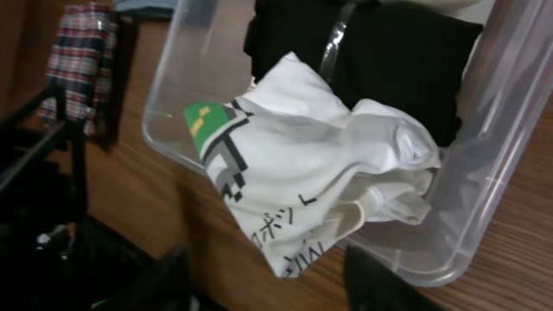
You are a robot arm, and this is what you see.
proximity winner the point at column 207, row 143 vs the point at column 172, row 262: the point at column 172, row 262
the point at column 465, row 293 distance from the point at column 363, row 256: 260 millimeters
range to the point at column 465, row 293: 263 millimeters
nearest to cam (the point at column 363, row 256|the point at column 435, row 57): the point at column 363, row 256
